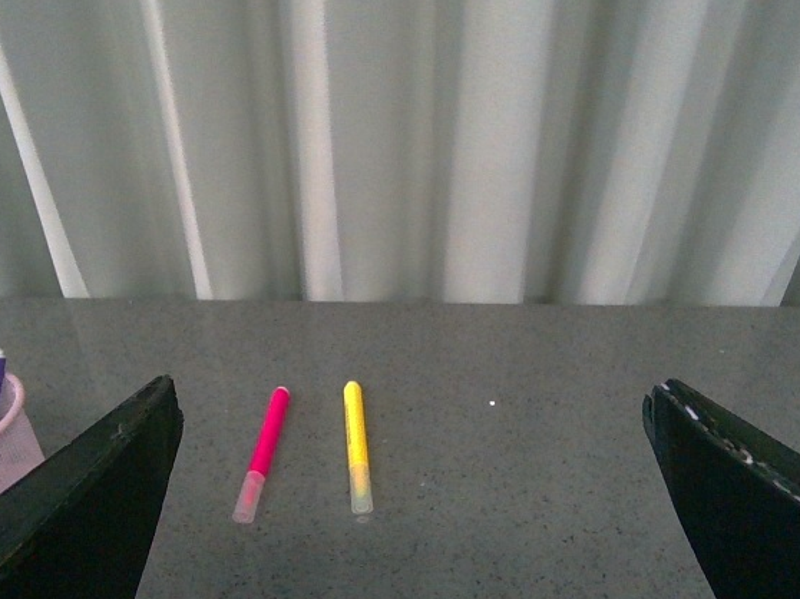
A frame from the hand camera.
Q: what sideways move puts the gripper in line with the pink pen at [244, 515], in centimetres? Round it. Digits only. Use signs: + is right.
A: -9
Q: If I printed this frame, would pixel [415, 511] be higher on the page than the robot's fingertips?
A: no
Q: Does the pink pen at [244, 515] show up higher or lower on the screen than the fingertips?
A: lower
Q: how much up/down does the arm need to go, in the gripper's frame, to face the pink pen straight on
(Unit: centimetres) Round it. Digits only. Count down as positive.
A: +29
